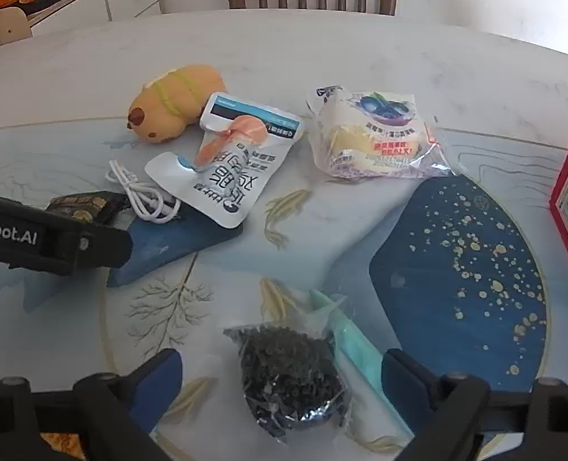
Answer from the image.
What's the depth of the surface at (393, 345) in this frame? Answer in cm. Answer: Depth: 18.8 cm.
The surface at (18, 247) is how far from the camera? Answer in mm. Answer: The depth is 128 mm.
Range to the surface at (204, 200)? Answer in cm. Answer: 23.9 cm or so.
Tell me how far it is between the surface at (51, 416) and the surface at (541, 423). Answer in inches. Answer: Just about 3.8 in.
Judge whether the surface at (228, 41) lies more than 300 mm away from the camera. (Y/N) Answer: Y
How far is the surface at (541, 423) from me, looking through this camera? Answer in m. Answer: Its depth is about 0.061 m.
